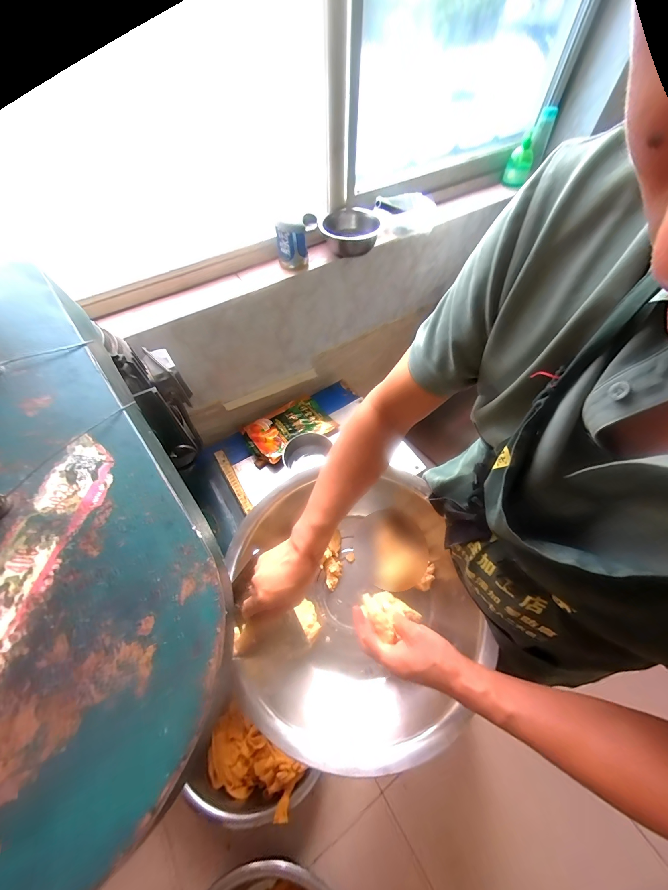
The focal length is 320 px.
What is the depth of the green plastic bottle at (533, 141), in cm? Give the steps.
Opposite edges: (558, 109), (504, 186)
Actual size ≈ 36.5 cm
Apparent size = √((558 − 504)² + (186 − 109)²) = 94 px
Distance from the camera = focal length × actual size / apparent size = 320 × 36.5 / 94 = 124.3 cm
